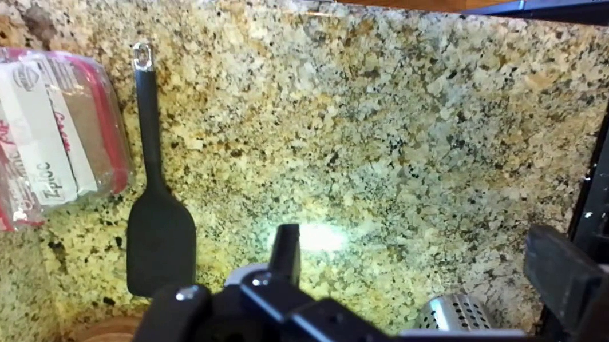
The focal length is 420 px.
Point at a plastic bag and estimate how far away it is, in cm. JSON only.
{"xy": [48, 147], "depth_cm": 46.3}
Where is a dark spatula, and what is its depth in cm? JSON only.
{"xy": [162, 232], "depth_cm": 57.4}
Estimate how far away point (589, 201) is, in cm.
56.0
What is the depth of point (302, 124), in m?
0.529
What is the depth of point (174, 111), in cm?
52.1
